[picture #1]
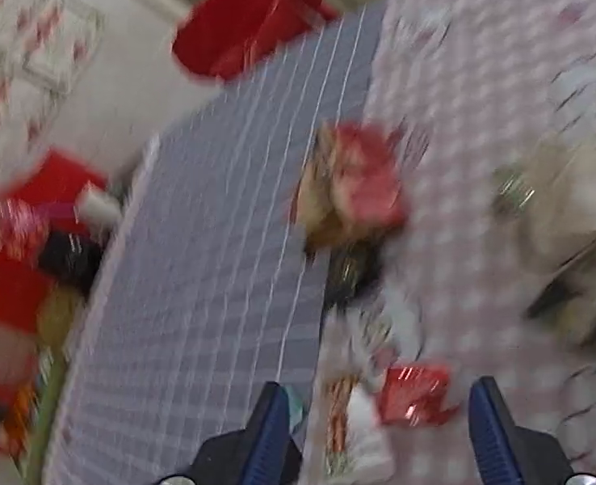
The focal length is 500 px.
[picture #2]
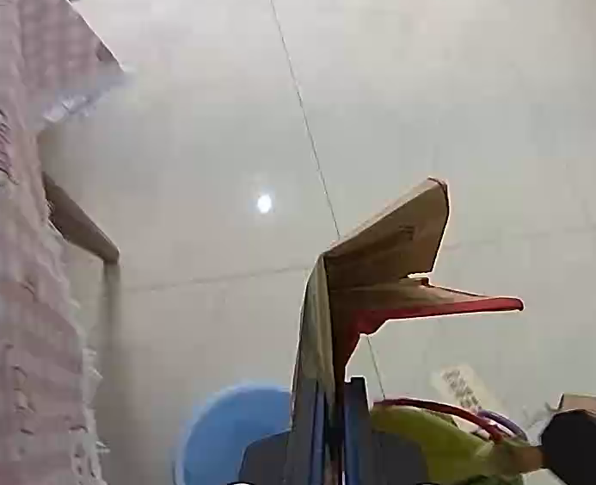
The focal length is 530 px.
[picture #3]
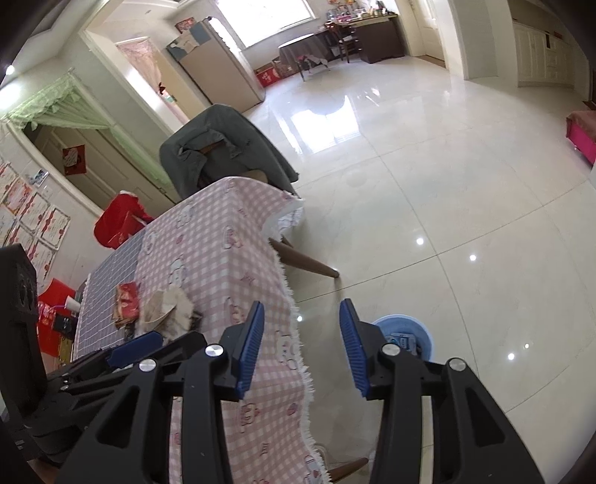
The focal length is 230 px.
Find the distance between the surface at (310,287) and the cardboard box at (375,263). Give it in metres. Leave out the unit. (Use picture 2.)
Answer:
0.017
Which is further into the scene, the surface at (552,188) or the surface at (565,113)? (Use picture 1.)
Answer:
surface at (565,113)
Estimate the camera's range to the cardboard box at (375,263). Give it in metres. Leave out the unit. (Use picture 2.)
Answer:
0.125
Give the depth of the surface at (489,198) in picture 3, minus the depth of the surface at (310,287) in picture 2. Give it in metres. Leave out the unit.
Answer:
0.769
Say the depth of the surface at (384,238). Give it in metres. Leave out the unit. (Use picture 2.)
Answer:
0.121
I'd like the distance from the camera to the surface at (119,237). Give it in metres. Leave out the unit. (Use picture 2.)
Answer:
1.030
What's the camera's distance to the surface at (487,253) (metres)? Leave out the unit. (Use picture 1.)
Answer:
0.284
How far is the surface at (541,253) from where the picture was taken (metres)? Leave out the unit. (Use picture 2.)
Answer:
1.279
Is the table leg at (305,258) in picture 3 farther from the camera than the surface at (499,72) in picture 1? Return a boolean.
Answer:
true
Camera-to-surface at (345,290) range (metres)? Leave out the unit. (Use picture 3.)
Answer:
1.025
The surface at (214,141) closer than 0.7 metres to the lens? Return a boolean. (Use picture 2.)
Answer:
false
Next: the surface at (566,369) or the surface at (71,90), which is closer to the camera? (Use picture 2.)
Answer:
surface at (71,90)
